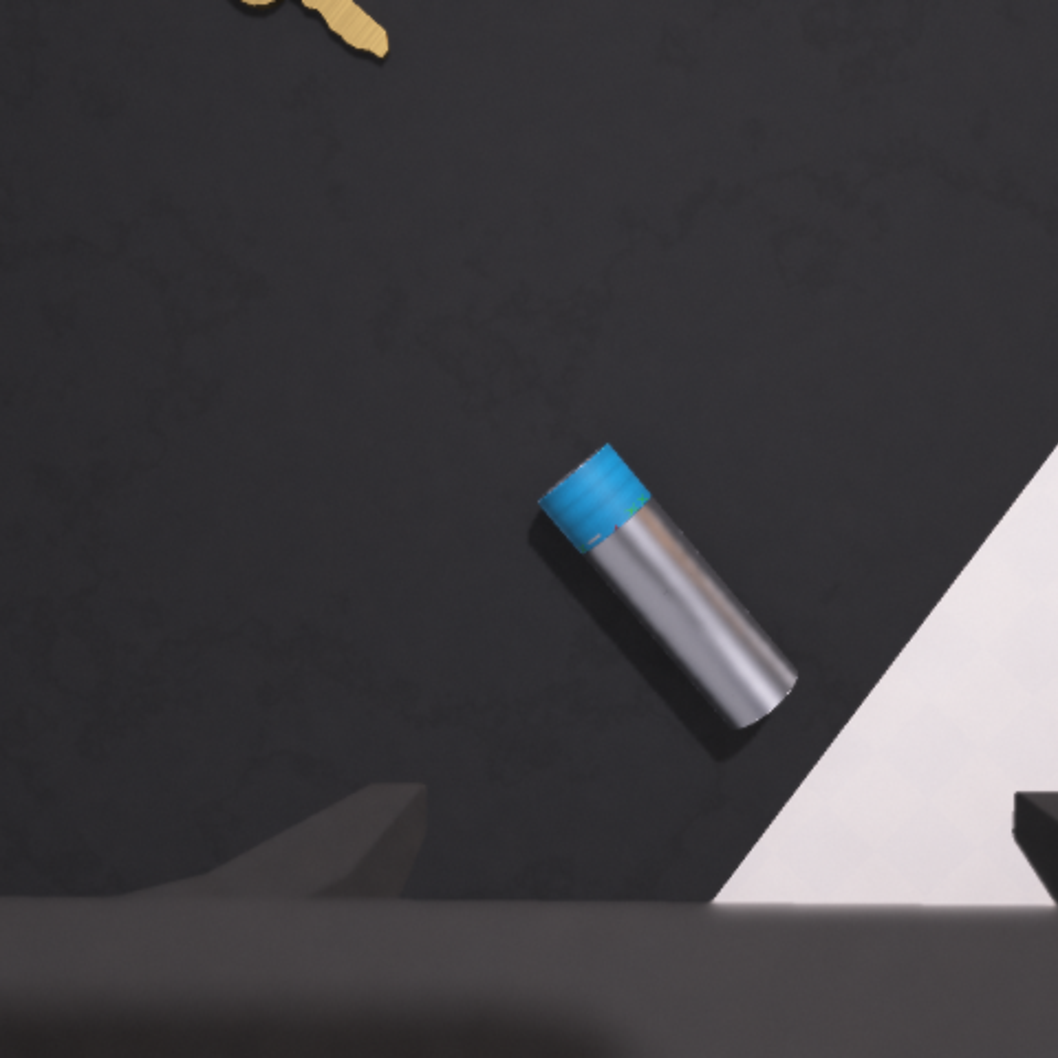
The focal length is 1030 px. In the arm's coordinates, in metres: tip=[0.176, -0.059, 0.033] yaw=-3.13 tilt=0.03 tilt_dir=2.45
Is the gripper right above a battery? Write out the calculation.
Battery: pixel (671, 589)
Where the gripper would land: (684, 634)
Gap right in the image ≈ -0.004 m
Gap up in the image ≈ 0.010 m
Image right, in the arm's axes = (cos(yaw), sin(yaw)) = (cos(-3.13), sin(-3.13)) = (-1.000, -0.012)
Image up, in the arm's axes = (-sin(yaw), cos(yaw)) = (0.012, -1.000)
Move = gap right · image right + gap up · image up = -0.004 · (-1.000, -0.012) + 0.010 · (0.012, -1.000) = (0.004, -0.010) m
New position = tip + move = (0.176, -0.059) + (0.004, -0.010) = (0.180, -0.069) m
Distance to move = √(0.004² + (-0.010)²) = 0.011 m
Lined up (within 0.02 m)? 0.011 < 0.02, so yes
